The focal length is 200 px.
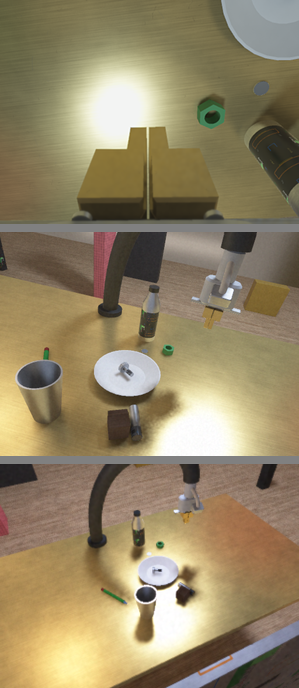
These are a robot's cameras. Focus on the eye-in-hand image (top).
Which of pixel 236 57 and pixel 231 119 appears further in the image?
pixel 231 119

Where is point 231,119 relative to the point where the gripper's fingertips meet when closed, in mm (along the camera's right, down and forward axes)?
(117, -4, 172)

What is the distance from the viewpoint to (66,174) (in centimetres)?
32.6

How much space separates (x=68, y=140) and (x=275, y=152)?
0.902 feet

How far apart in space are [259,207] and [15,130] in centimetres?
43.2

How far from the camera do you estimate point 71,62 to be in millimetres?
242

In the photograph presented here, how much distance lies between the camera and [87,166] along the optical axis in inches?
12.53

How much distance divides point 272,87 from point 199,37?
0.121 meters

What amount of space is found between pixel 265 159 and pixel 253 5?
17.8 centimetres

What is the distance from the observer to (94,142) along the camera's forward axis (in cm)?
29.7

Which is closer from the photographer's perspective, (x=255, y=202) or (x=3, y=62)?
(x=3, y=62)

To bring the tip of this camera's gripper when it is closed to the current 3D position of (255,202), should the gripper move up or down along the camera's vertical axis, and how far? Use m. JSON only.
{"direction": "down", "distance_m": 0.149}

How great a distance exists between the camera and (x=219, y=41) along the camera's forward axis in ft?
0.768

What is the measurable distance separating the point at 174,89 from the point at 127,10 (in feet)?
0.356

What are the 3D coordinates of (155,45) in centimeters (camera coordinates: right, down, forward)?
(0.7, -7.8, 23.5)

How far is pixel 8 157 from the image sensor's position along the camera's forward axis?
1.008ft

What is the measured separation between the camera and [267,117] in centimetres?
28.3

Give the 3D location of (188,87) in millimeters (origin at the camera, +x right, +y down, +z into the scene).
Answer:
(51, -31, 260)

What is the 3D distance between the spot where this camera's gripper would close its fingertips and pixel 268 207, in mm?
381

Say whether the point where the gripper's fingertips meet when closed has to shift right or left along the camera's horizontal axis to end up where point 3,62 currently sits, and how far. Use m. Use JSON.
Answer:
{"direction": "left", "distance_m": 0.175}

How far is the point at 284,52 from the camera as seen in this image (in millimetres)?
221

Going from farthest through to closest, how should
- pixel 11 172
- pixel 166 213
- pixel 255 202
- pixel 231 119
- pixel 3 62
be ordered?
pixel 255 202
pixel 11 172
pixel 231 119
pixel 3 62
pixel 166 213

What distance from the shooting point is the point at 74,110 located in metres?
0.272

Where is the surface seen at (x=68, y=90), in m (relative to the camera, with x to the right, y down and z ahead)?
(-0.105, -0.028, 0.258)

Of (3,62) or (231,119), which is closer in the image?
(3,62)

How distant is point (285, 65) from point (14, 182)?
0.437 meters

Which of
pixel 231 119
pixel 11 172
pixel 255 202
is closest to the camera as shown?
pixel 231 119
